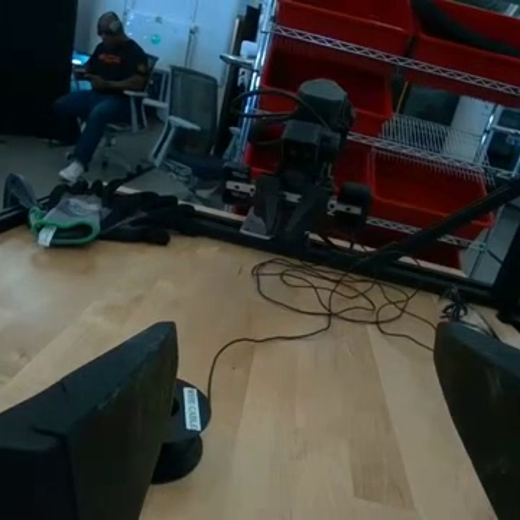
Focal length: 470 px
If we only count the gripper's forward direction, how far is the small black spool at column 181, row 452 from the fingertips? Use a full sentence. Measured along the approach axis, the fingertips are short of the small black spool at column 181, row 452 by 136 mm.
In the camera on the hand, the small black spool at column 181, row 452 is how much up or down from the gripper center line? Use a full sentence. Relative to where the jaws point in the wrist view, the small black spool at column 181, row 452 is 155 mm down.
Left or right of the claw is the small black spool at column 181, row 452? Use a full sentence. Compared with the jaws, the small black spool at column 181, row 452 is off to the left.
